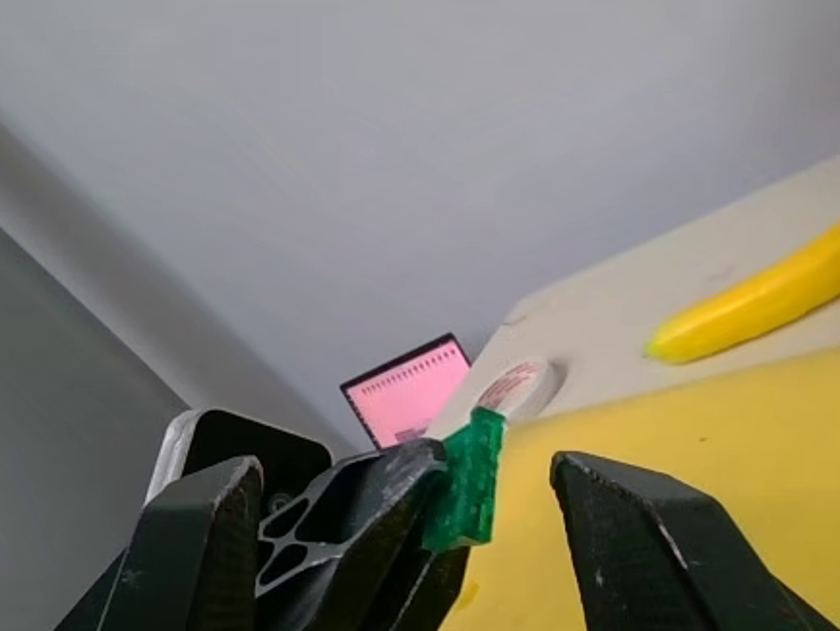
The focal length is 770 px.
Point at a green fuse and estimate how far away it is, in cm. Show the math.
Pixel: (463, 515)
Endpoints: (456, 546), (475, 410)
Size in pixels = √((475 − 456)² + (546 − 410)²) = 137 px
Physical size ≈ 1.8 cm
Depth = focal length × physical size / size in pixels = 770 × 1.8 / 137 = 10.1 cm
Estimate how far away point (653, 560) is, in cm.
7.4
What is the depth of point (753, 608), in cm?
6.5
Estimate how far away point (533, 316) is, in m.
0.84
